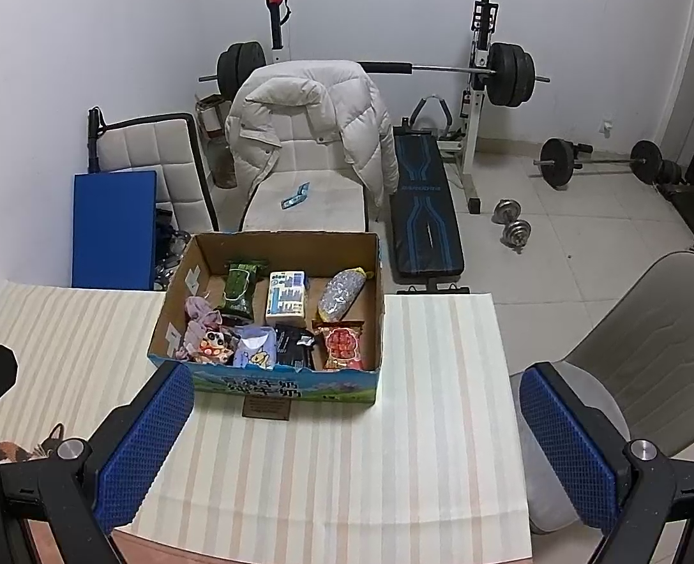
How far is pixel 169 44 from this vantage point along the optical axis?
137.4 cm

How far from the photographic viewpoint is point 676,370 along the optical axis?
0.590 meters

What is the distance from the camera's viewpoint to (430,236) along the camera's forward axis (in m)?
1.577

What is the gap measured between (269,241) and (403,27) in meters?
1.594

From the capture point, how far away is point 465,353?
609 millimetres

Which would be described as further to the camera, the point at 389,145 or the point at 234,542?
the point at 389,145

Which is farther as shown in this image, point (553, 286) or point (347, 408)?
point (553, 286)

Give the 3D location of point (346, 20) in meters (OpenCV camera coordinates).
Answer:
(-0.012, -1.273, 1.628)

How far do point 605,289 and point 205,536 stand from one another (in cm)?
173.5

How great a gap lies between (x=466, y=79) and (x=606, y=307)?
4.351 feet

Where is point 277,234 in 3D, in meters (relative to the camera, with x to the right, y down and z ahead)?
(-0.115, -0.078, 0.642)

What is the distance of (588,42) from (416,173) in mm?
1293

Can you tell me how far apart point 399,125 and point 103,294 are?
68.62 inches

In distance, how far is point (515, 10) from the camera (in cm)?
150.4

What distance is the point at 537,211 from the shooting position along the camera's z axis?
6.001 feet

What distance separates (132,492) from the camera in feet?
0.228

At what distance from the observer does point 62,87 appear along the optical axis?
83.4 centimetres

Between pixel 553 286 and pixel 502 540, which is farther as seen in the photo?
pixel 553 286

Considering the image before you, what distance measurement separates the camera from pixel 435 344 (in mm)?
623

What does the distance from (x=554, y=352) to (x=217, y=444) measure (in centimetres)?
125.6

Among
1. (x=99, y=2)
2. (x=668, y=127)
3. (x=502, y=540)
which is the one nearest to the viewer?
(x=502, y=540)

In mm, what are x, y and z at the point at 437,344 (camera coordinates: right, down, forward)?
(144, 102, 622)

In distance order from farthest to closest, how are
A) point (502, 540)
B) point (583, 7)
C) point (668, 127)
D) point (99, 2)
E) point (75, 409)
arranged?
1. point (668, 127)
2. point (583, 7)
3. point (99, 2)
4. point (75, 409)
5. point (502, 540)
